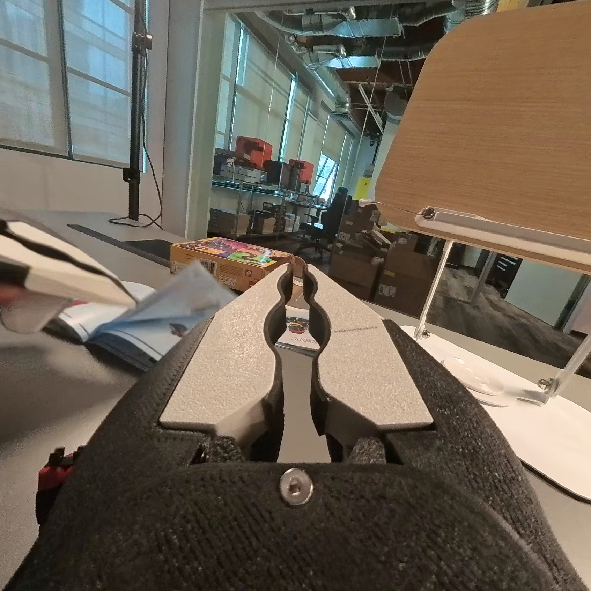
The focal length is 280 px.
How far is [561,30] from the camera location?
255 millimetres

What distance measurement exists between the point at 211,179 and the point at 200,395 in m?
3.84

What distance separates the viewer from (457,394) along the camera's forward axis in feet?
0.23

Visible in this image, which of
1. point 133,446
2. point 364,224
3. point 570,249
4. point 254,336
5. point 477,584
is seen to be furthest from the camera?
point 364,224

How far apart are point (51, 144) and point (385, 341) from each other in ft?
11.07

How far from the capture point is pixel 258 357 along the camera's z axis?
0.270 feet

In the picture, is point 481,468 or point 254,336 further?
point 254,336

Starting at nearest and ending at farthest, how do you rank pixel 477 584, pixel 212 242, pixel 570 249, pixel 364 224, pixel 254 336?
pixel 477 584
pixel 254 336
pixel 570 249
pixel 212 242
pixel 364 224

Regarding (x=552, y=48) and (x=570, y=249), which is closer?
(x=570, y=249)

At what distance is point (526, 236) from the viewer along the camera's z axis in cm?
23.9

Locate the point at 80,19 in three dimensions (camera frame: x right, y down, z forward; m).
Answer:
(-1.764, -2.263, 2.302)

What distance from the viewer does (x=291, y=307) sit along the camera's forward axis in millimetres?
401

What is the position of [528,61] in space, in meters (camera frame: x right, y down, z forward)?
(0.225, -0.225, 0.266)

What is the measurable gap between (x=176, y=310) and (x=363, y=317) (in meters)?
0.20

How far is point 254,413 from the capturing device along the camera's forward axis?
69mm

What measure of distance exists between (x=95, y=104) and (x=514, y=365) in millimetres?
3577

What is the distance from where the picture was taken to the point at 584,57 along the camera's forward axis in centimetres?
24.5

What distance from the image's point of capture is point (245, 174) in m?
3.48

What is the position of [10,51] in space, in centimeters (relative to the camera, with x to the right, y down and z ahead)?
(-204.8, -175.7, 202.9)

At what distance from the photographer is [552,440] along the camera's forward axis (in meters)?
0.25

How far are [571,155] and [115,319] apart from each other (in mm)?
434

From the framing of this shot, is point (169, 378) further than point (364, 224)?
No

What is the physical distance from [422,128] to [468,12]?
372.6 centimetres
